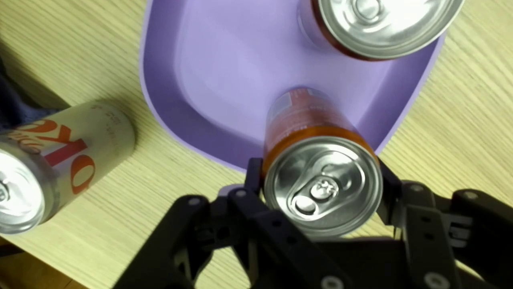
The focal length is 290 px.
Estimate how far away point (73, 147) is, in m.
0.176
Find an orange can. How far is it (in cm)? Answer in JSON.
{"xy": [320, 160], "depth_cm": 12.8}
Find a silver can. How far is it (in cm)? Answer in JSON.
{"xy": [99, 137], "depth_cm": 19.8}
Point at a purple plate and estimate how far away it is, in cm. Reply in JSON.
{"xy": [224, 72], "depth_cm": 22.1}
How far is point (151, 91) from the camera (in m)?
0.204
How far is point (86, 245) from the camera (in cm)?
28.5
